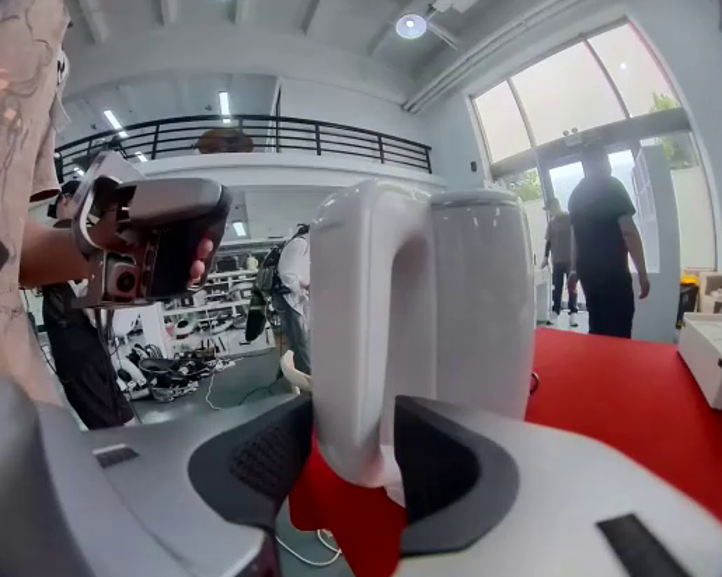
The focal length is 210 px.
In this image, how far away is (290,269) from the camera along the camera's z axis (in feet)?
4.186

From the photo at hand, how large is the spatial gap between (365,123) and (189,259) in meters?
3.883

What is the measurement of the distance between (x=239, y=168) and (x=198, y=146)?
2.753 feet

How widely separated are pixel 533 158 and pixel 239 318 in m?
4.647

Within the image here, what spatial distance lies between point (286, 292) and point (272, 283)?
116 mm

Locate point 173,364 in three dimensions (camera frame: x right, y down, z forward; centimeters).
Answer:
(-174.9, 71.5, 151.4)

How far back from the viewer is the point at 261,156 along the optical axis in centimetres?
218.8

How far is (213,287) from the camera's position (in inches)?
89.40

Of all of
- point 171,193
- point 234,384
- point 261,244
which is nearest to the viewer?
point 171,193

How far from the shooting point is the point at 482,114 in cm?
274.2

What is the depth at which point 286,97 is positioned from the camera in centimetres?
245.9

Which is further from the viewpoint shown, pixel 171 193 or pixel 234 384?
pixel 234 384

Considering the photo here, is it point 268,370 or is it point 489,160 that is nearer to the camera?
point 268,370

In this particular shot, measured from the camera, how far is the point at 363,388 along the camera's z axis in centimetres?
8.5

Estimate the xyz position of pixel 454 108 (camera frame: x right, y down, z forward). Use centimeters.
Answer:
(163.8, -313.2, 282.9)

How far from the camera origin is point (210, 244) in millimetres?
137

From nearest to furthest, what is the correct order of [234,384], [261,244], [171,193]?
1. [171,193]
2. [234,384]
3. [261,244]

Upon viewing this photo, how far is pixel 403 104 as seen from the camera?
3.197m

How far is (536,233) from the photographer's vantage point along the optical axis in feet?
8.367

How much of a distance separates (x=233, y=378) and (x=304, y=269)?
4.502 ft

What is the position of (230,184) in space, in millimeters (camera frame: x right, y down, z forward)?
(-1548, -1244, 2123)

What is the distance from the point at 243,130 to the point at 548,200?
4342 mm
